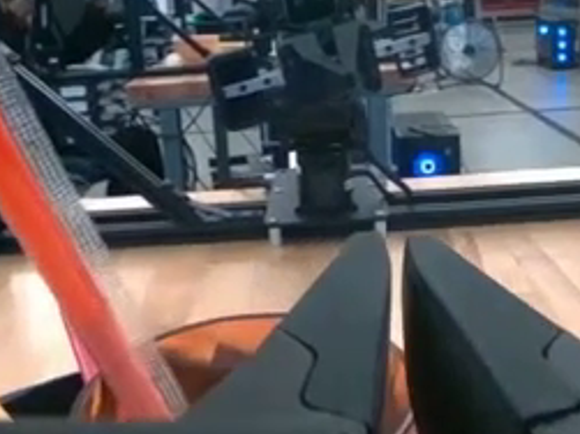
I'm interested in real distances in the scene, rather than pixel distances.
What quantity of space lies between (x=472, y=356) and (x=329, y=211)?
724 millimetres

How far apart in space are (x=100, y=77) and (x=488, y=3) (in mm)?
3667

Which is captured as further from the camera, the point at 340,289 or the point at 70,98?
the point at 70,98

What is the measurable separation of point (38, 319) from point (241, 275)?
0.609ft

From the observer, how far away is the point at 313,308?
7.8 cm

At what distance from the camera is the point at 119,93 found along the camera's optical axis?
2.089m

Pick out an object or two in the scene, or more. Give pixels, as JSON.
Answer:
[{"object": "straw", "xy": [31, 238]}]

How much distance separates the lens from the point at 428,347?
3.57 inches

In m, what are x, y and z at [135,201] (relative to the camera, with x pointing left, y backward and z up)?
(0.184, -0.907, 0.020)

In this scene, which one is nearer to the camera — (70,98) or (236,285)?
(236,285)

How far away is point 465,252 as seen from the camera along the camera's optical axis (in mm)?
734

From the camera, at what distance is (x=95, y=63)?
218.0cm

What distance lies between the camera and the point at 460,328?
77 mm

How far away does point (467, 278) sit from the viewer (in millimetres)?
85

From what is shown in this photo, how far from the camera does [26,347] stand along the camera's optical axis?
62.4 centimetres

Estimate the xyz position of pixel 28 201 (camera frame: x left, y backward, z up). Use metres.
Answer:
(0.040, -0.118, 0.003)

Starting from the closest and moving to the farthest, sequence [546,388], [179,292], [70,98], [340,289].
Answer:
[546,388] < [340,289] < [179,292] < [70,98]

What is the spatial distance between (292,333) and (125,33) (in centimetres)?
231.9
